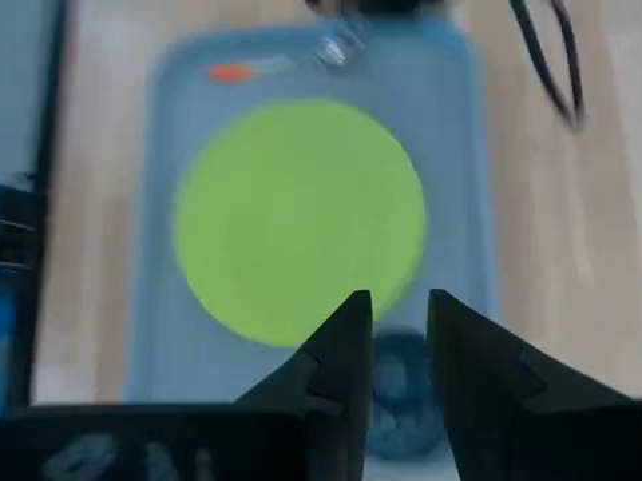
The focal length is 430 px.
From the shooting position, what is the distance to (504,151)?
427 mm

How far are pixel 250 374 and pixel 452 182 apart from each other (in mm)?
278

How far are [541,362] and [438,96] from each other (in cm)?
42.8

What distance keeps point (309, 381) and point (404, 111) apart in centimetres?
43.0

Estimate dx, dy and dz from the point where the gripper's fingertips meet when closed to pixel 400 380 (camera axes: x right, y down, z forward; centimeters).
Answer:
(5.6, 11.4, 29.8)

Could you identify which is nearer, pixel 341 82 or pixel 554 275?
pixel 554 275

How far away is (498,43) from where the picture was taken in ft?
1.474

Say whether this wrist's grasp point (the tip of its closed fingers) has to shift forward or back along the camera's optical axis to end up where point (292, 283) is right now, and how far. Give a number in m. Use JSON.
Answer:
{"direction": "forward", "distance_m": 0.326}

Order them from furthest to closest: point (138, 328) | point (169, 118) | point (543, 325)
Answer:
point (169, 118), point (138, 328), point (543, 325)

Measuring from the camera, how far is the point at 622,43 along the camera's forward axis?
0.423 metres

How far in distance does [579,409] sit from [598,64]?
19.48 inches

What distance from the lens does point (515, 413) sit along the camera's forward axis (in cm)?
5.9

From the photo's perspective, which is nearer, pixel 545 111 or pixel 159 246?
pixel 545 111

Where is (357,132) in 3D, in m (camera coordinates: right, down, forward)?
(0.038, -0.110, 0.442)

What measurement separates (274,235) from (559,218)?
0.283m

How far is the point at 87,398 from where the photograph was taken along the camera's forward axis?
0.467 m

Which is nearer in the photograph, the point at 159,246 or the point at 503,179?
the point at 503,179

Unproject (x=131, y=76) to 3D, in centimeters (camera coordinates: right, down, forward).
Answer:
(-22.2, -19.4, 53.0)

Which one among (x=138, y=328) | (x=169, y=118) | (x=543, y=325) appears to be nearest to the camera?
(x=543, y=325)

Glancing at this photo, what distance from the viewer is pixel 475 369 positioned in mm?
72

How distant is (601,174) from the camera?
1.326 ft

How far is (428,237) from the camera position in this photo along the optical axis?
0.424m

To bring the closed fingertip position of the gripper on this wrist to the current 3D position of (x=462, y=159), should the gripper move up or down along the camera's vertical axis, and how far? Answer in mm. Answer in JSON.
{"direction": "up", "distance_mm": 101}

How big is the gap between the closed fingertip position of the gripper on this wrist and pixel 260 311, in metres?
0.336

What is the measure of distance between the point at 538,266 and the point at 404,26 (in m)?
0.289

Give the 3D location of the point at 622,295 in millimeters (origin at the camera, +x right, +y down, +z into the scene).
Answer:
(282, 52, 380)

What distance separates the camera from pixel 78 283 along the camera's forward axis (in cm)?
49.5
